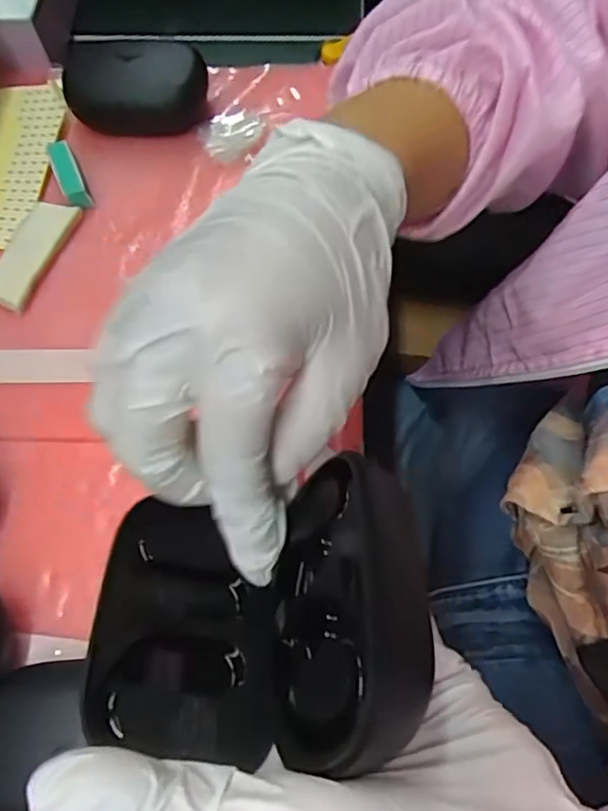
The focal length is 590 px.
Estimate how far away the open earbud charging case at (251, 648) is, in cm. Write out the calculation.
Opposite edges: (88, 642), (433, 642)
Physical size ≈ 10.0 cm
Size in pixels = 433 - 88 = 345 px
Depth = focal length · physical size / size in pixels = 590 · 10.0 / 345 = 17.1 cm
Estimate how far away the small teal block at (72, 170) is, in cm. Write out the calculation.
Opposite edges: (54, 141), (82, 208)
Physical size ≈ 4.2 cm
Size in pixels = √((82 - 54)² + (208 - 141)²) = 73 px
Depth = focal length · physical size / size in pixels = 590 · 4.2 / 73 = 33.9 cm
